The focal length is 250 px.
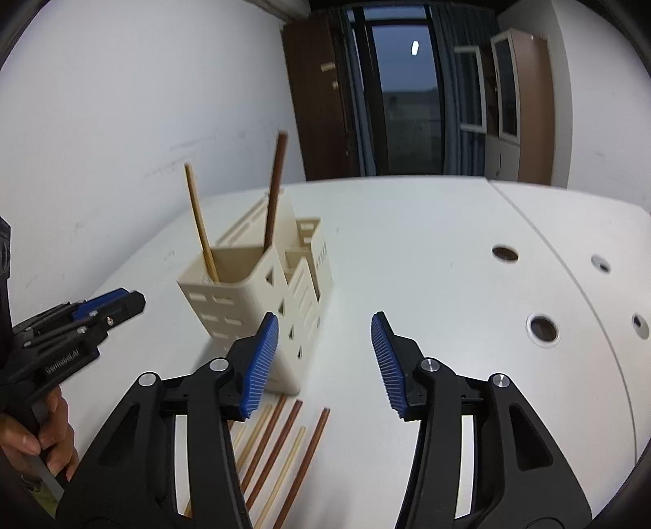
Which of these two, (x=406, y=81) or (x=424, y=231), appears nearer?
(x=424, y=231)

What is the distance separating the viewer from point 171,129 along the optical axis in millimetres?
814

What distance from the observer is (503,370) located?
0.23 metres

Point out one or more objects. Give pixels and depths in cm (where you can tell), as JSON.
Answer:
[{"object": "white bench", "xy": [427, 252], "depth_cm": 44.7}, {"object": "dark chopstick", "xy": [274, 195], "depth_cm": 17.9}, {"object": "pale chopstick", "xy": [202, 227]}, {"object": "cream holder", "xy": [260, 301], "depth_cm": 18.2}]

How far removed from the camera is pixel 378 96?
2.51 metres

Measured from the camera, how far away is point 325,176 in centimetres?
219.4

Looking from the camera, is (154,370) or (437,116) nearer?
(154,370)

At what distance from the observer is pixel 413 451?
18.0 cm

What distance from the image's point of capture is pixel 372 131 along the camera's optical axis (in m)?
2.76

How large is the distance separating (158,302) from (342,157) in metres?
1.95

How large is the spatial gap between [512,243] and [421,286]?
26.3 cm

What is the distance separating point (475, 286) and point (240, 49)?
1757 millimetres

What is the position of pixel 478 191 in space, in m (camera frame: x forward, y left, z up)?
(0.667, -0.492, 0.210)

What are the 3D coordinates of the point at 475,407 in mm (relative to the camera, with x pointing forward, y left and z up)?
(63, -52, -52)

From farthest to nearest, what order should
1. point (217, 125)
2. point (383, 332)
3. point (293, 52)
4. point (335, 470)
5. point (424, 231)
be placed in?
point (293, 52) → point (217, 125) → point (424, 231) → point (335, 470) → point (383, 332)

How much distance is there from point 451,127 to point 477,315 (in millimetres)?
2849

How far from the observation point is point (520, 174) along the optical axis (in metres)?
1.52

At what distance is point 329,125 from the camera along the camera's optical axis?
1916 mm
